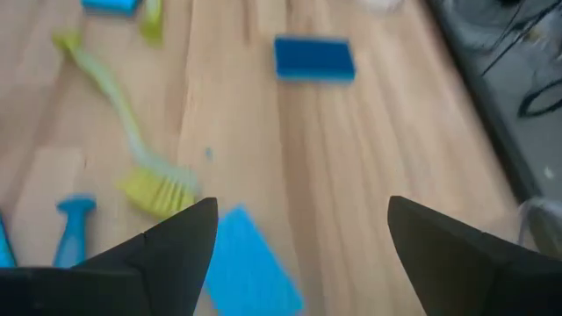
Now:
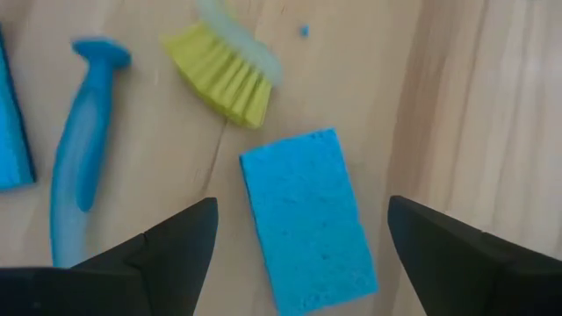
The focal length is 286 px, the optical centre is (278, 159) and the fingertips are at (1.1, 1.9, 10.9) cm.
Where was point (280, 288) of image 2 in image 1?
out of view
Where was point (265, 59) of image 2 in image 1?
[185, 176]
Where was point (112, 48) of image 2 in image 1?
[83, 199]
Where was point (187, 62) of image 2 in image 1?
[134, 193]
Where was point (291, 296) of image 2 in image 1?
out of view
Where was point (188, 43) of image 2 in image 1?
[132, 181]
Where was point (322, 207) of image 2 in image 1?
[250, 257]
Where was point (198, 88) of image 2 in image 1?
[144, 207]
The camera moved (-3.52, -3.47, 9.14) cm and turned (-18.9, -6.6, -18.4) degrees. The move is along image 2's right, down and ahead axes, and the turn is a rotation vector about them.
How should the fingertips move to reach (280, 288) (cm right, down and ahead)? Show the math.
Match in image 1: out of view, so can't triangulate
Depth ≈ 16.2 cm
Right of the camera = (x − centre x) × depth / focal length = (280 − 278) × 16.2 / 286 = 0.1 cm
Down from the camera = (y − centre y) × depth / focal length = (288 − 159) × 16.2 / 286 = 7.3 cm
From the fingertips = (right, down, depth) − fingertips = (0.1, 7.3, 16.2) − (1.1, 1.9, 10.9) = (-1.0, 5.4, 5.3) cm
Between the fingers? no
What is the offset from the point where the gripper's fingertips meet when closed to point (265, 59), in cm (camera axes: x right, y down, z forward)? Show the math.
Match in image 1: (185, 176)
Lens distortion: small
Corrected for the turn = (185, 176) rotated by (18.9, 6.6, 18.4) degrees = (231, 56)
Disparity in x = 231 − 265 = -34 px
Pixels from centre = 231 − 278 = -47 px
Depth = (focal length × move right − pixels from centre × move ahead) / disparity = (286 × (-3.52) − (-47) × 9.14) / (-34) = (-1006.72 − (-429.58)) / (-34) = -577.14 / (-34) = 17.0 cm
Right of the camera = (x − centre x) × depth / focal length = (265 − 278) × 17.0 / 286 = -0.8 cm
Down from the camera = (y − centre y) × depth / focal length = (59 − 159) × 17.0 / 286 = -5.9 cm
From the fingertips = (right, down, depth) − fingertips = (-0.8, -5.9, 17.0) − (1.1, 1.9, 10.9) = (-1.9, -7.8, 6.1) cm
Between the fingers? no
